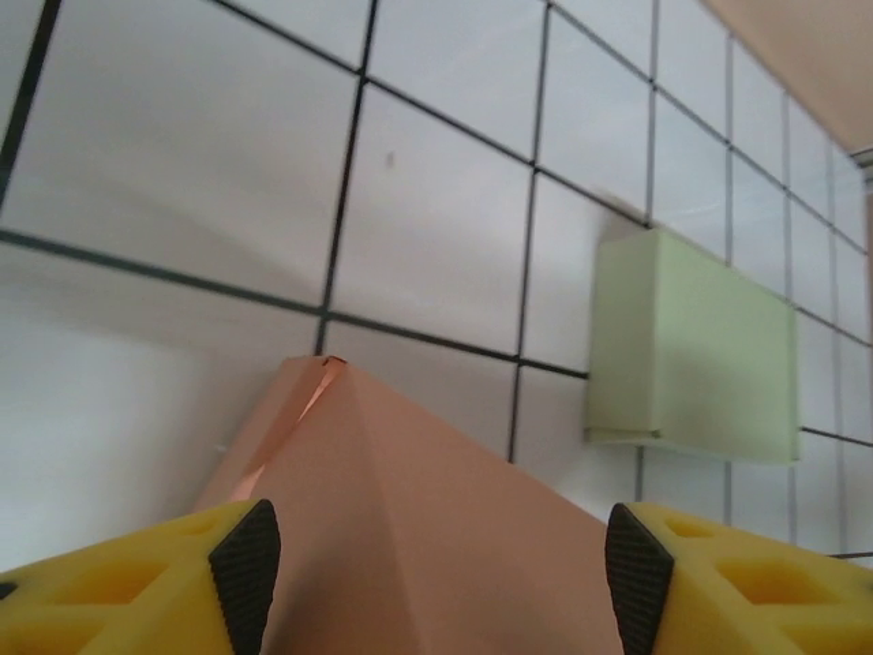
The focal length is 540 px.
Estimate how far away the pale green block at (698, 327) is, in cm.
28.6
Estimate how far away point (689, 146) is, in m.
0.369
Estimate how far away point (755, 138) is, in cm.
43.2
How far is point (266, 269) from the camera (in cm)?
18.8
